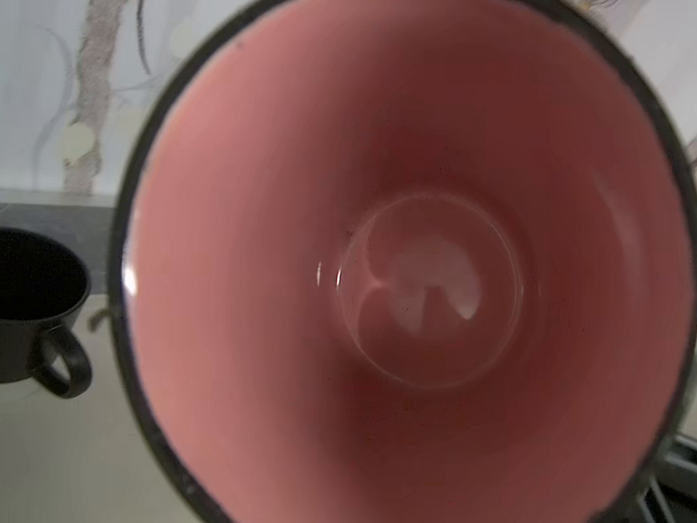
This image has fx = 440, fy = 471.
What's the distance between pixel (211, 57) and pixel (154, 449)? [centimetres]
5cm
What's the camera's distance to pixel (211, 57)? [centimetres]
7cm
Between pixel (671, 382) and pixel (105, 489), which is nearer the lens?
pixel (671, 382)
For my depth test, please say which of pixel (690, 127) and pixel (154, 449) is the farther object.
pixel (690, 127)
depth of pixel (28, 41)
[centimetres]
50cm
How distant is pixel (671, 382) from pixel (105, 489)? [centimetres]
41cm
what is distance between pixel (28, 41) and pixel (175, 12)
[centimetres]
15cm
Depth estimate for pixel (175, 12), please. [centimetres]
56cm
